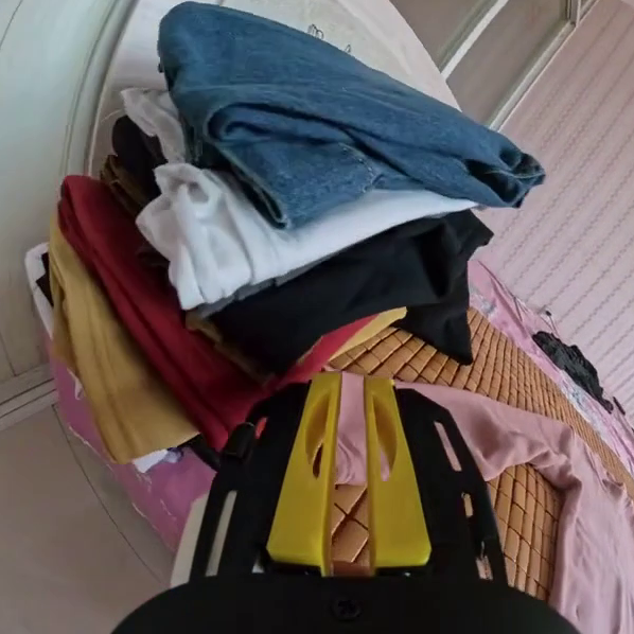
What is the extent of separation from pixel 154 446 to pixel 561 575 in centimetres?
50.3

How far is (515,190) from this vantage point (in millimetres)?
221

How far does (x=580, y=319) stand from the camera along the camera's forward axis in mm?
1644

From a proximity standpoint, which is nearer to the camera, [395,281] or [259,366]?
[259,366]

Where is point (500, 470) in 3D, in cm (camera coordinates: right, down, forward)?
(25.4, 20.6, 32.4)

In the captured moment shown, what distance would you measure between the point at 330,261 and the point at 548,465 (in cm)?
52.3

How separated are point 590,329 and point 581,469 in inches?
72.13

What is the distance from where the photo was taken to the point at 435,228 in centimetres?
23.3

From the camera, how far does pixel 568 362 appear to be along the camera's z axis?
1102mm

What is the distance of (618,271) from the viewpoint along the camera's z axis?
1.420 m

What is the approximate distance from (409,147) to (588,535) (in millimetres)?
649

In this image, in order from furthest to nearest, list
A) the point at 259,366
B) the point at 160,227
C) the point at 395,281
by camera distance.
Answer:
the point at 395,281 → the point at 259,366 → the point at 160,227

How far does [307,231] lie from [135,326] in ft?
0.401

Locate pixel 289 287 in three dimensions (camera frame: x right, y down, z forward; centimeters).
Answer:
(-1.6, -1.8, 18.3)

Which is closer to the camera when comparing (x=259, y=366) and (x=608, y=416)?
(x=259, y=366)

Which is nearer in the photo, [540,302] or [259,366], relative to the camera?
[259,366]

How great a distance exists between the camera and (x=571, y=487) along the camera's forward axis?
13.90 inches

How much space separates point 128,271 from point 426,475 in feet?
0.676

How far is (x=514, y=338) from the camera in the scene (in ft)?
3.086

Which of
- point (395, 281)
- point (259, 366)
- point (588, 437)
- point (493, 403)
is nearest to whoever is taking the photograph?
point (259, 366)

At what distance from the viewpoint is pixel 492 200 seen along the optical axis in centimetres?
21.3

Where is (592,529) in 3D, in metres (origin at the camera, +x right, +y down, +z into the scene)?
(0.510, 0.375, 0.299)

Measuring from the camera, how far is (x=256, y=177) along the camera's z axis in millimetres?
133
